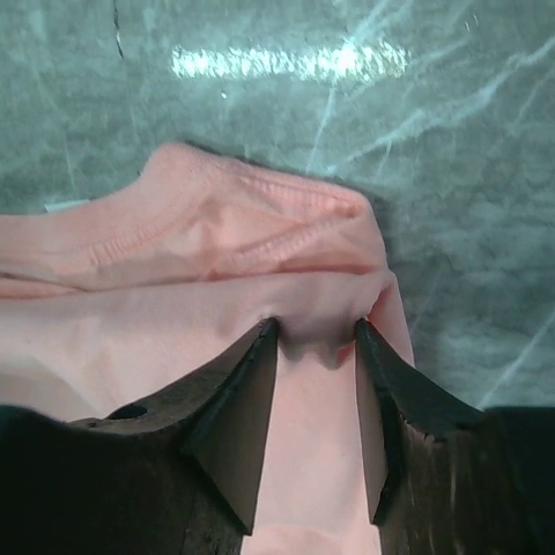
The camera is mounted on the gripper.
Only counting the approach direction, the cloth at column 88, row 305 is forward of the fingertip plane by 1.4 inches.
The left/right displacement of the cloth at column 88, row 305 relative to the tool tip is 4.0 inches left.
